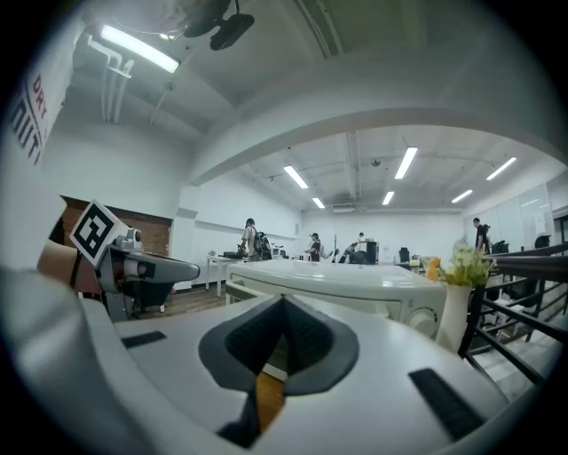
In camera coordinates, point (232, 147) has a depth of 5.1 ft.
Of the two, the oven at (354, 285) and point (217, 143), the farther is point (217, 143).
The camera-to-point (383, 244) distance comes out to 15.3 ft.
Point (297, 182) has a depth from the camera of 11.7 ft.
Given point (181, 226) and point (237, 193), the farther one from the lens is point (237, 193).
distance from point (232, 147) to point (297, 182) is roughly 7.4 ft
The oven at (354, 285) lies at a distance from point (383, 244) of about 19.4 ft.
